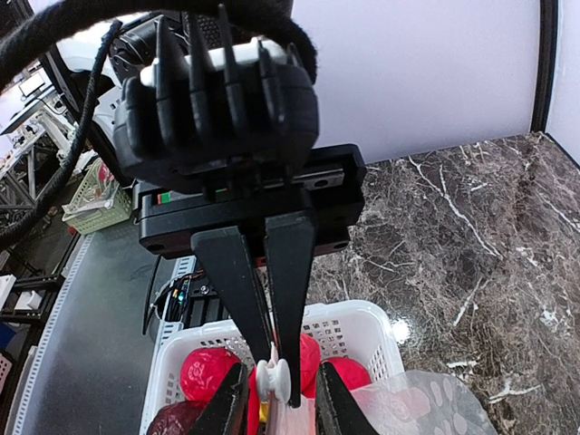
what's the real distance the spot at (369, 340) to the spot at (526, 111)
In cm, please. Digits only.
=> 65.2
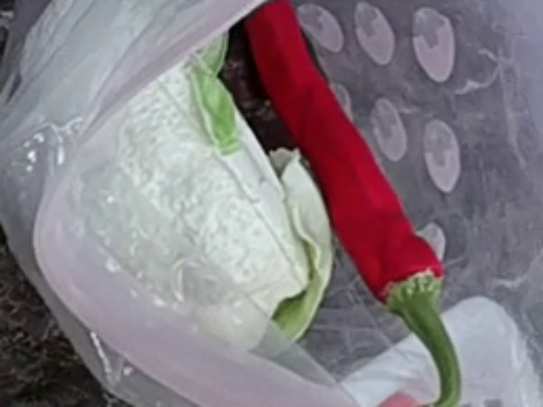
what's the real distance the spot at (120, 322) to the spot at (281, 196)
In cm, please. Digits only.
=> 6.4
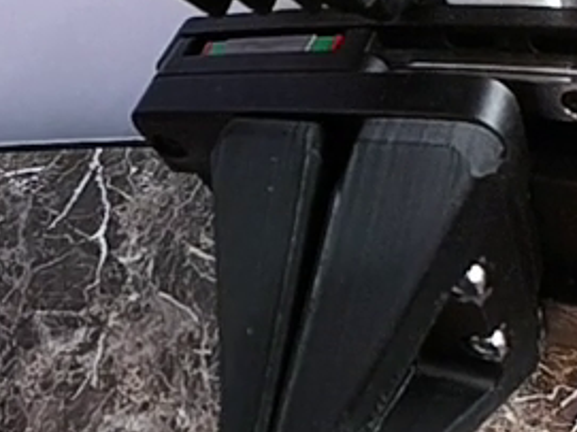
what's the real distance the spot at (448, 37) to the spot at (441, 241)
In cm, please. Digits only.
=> 3.9
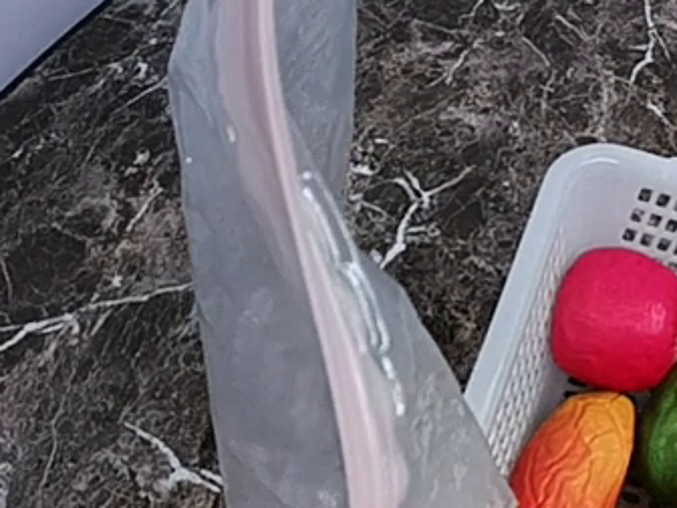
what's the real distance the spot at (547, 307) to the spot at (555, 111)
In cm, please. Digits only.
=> 23.1
